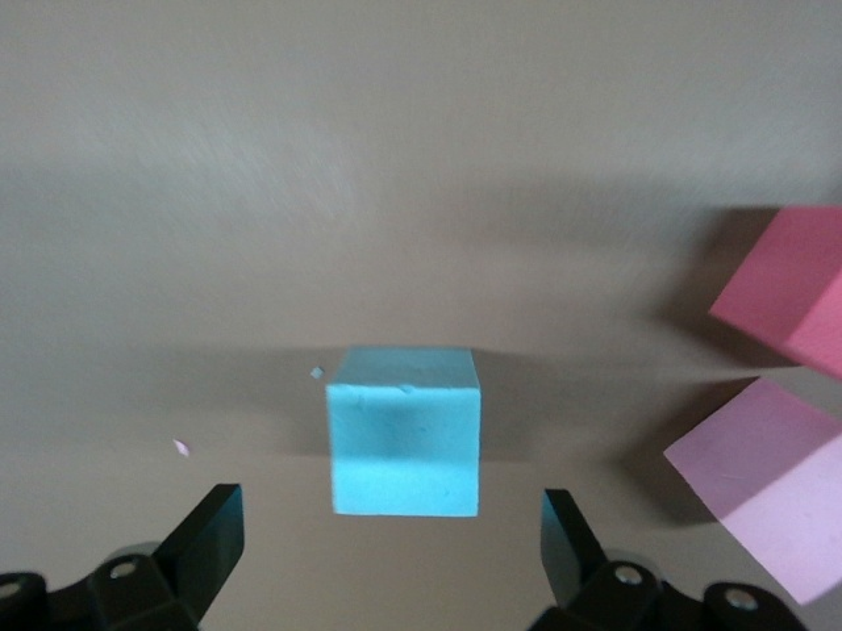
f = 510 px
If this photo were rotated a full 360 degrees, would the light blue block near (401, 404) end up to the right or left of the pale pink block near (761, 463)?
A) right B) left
B
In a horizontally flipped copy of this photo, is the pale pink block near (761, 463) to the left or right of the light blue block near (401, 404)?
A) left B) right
A
